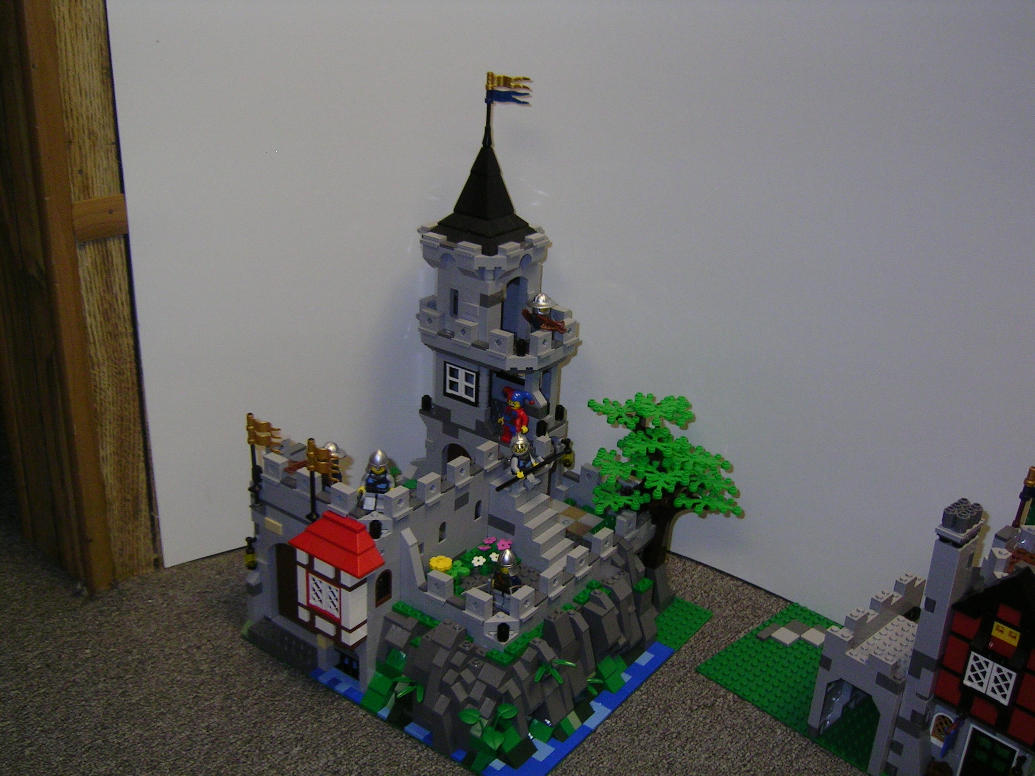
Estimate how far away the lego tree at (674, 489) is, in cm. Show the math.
Opposite edges: (588, 402), (669, 538)
True size ~ 12.1 cm
Apparent size = sqrt((669 - 588)**2 + (538 - 402)**2) = 158 px
Focal length ~ 1080 px
Distance from the camera = focal length * true size / apparent size = 1080 * 12.1 / 158 = 82.7 cm
